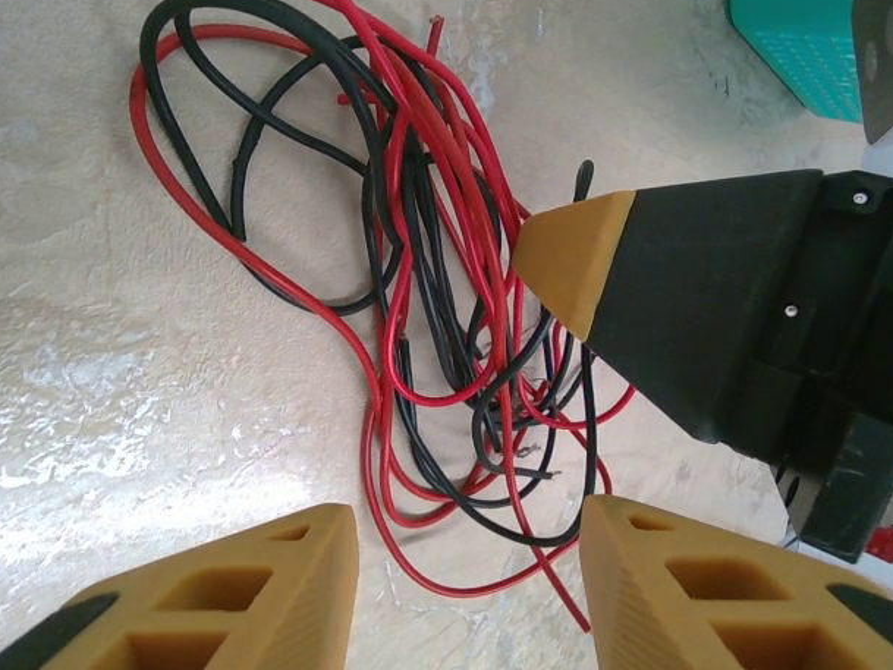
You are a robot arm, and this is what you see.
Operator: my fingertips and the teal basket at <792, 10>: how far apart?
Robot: From the fingertips, the distance to the teal basket at <792, 10> comes to 33.4 cm.
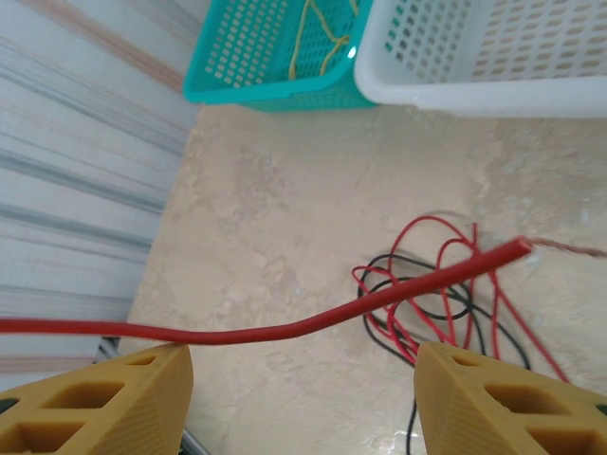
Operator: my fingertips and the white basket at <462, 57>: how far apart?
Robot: From the fingertips, the distance to the white basket at <462, 57> comes to 33.4 cm.
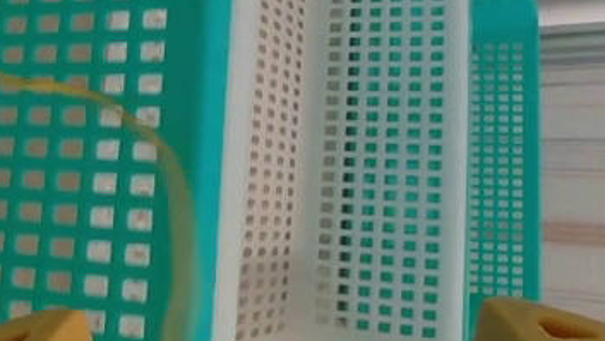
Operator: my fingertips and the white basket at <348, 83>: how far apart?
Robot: From the fingertips, the distance to the white basket at <348, 83> comes to 37.5 cm.
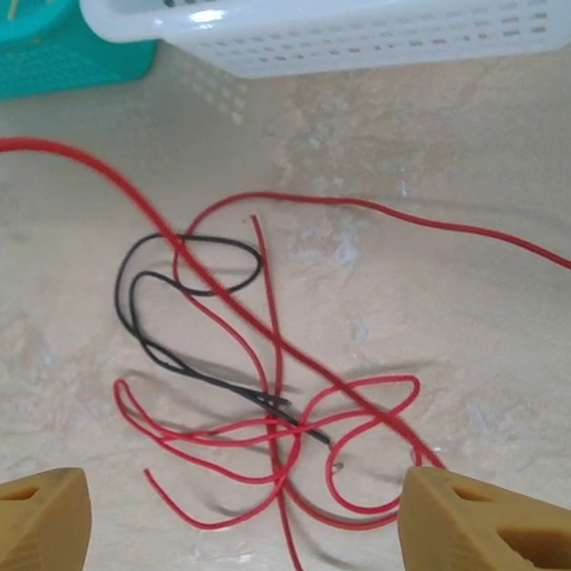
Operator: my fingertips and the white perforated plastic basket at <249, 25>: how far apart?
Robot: From the fingertips, the distance to the white perforated plastic basket at <249, 25> comes to 19.6 cm.
